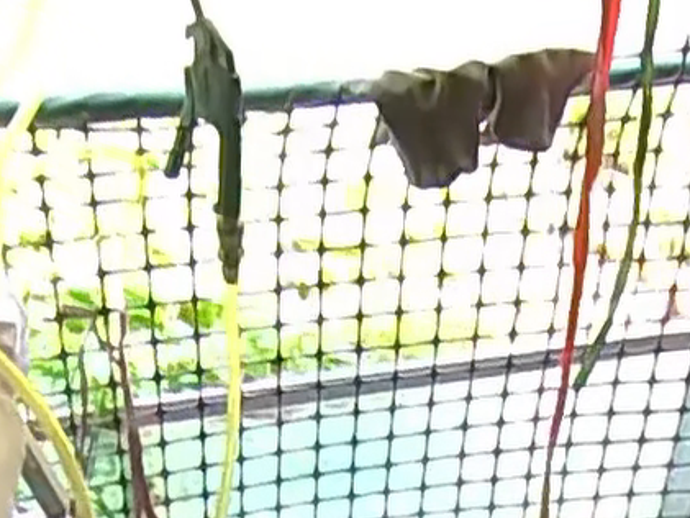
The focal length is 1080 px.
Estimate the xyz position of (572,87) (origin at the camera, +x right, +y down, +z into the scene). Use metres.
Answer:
(0.177, -0.133, 0.833)

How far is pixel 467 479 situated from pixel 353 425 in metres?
0.143

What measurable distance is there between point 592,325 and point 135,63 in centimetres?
49.0

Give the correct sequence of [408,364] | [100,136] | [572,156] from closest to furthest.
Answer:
[100,136], [572,156], [408,364]

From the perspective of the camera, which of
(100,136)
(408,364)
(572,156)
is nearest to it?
(100,136)

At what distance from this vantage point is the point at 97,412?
0.980 metres

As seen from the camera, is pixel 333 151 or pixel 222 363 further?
pixel 222 363

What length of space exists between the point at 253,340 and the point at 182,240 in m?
0.132

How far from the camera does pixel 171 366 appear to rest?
3.188 ft

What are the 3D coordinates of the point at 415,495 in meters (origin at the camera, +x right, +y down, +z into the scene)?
(0.071, 0.240, 1.103)

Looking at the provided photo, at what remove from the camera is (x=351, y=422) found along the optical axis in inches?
41.19

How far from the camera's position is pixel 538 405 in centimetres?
107.0

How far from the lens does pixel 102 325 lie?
3.056 ft

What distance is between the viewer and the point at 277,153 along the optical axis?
858 millimetres

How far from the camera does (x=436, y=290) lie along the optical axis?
3.219 feet

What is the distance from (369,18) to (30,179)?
0.292 meters

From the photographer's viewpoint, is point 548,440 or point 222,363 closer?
point 222,363

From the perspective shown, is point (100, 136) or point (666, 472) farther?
point (666, 472)

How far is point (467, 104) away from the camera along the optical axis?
2.785ft

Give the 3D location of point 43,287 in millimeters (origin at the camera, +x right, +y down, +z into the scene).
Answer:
(-252, 24, 899)

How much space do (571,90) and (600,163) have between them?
10.1 cm

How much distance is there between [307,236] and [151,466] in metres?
0.276

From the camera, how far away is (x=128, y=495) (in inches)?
40.48
